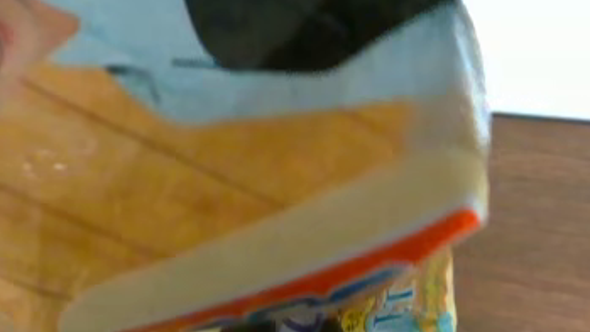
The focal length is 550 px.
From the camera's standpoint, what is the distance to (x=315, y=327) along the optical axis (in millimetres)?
81

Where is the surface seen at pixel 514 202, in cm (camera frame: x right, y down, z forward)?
(10.7, 1.7, 27.1)

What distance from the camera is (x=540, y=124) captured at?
0.921ft

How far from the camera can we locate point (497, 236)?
26.8 cm

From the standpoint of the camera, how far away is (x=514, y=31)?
0.850 feet

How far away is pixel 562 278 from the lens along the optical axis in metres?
0.25

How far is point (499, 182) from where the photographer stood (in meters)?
0.28

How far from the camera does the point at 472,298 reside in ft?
0.86

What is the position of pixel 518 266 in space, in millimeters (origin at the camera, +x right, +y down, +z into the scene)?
(103, 46, 260)

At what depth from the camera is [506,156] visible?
280mm

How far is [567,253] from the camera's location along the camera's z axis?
256 mm
